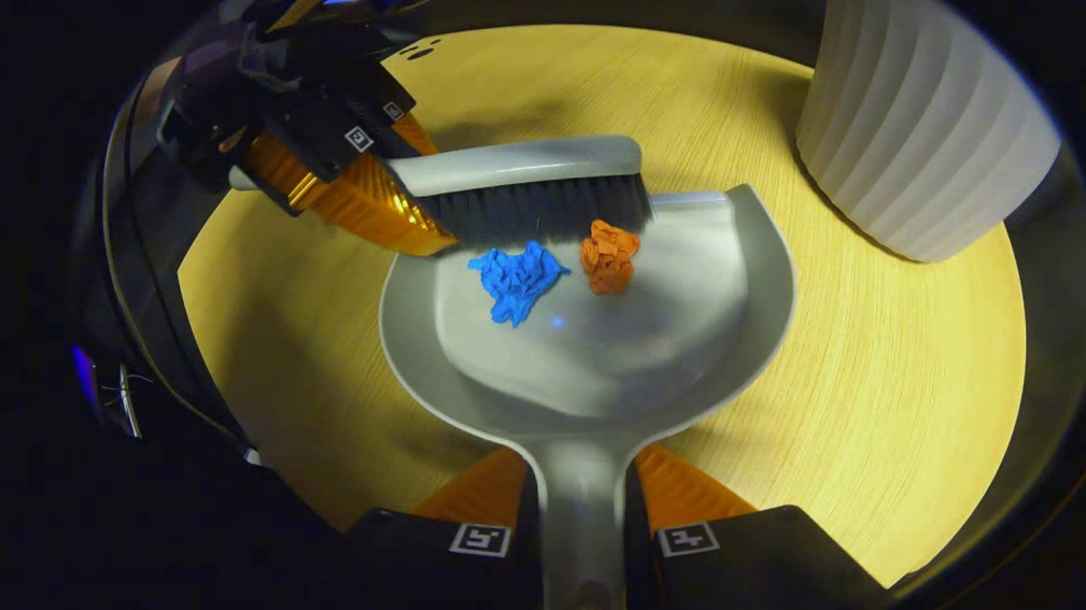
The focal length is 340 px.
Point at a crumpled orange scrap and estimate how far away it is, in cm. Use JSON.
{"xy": [609, 254], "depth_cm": 16.7}
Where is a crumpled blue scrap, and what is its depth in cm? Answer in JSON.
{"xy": [519, 280], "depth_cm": 17.4}
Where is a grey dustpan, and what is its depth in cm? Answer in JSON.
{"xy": [632, 346], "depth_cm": 15.9}
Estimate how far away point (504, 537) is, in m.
0.062
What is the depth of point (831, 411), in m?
0.140
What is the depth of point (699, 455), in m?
0.144
